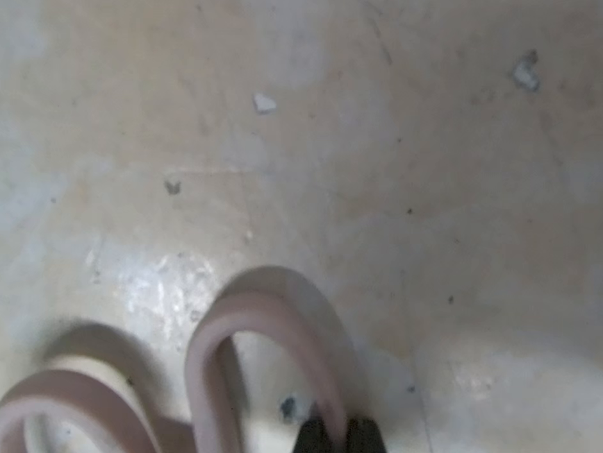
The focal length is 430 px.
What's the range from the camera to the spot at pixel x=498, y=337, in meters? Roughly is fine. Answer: 0.09 meters
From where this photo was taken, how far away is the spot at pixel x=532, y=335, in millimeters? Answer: 85 millimeters
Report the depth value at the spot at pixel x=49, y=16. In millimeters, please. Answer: 74 millimeters
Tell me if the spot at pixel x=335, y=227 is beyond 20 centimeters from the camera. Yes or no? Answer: no
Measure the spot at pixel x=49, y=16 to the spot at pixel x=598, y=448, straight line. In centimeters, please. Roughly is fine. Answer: 13 centimeters
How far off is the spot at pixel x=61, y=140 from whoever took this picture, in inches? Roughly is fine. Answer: 3 inches
